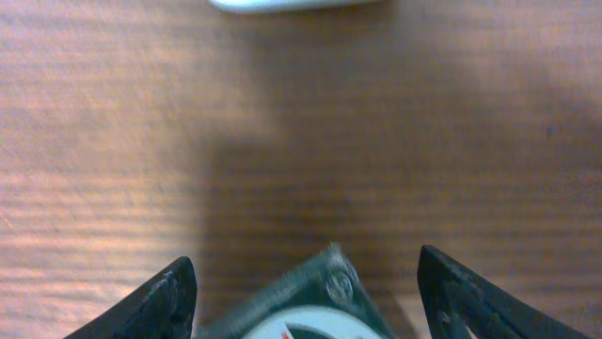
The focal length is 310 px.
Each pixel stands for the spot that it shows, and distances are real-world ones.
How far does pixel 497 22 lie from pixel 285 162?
0.107 metres

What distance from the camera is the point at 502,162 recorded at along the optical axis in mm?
120

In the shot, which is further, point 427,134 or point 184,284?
point 427,134

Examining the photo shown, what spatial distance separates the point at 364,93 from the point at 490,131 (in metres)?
0.053

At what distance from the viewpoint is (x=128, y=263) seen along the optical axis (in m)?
0.116

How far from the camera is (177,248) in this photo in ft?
0.383

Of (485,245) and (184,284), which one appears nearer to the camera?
(184,284)

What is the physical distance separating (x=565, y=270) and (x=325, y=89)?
0.114 meters

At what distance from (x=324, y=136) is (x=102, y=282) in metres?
0.102

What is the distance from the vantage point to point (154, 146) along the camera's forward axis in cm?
12.2

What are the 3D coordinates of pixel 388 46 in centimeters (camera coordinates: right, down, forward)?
(3.7, -5.1, 12.7)

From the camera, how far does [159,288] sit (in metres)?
0.075

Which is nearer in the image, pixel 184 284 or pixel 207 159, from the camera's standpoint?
pixel 184 284

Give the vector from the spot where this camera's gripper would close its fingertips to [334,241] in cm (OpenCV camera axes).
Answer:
(1.4, -0.7, 2.2)

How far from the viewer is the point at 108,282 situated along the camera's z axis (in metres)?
0.115

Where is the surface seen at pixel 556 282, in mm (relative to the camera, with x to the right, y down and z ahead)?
(97, 43, 113)

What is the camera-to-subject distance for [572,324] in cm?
11.1

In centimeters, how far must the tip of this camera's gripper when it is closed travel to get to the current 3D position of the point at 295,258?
2.1

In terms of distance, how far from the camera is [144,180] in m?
0.120

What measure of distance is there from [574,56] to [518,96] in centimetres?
3.0

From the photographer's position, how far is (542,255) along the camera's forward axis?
0.115 meters

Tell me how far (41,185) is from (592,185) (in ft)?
0.712

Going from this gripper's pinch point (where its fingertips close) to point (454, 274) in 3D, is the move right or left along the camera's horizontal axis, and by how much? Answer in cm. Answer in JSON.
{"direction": "right", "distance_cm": 3.9}

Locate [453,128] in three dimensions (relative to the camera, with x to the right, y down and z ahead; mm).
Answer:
(62, -16, 122)

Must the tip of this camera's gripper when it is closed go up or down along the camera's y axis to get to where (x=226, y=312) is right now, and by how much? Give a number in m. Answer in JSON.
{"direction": "down", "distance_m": 0.019}
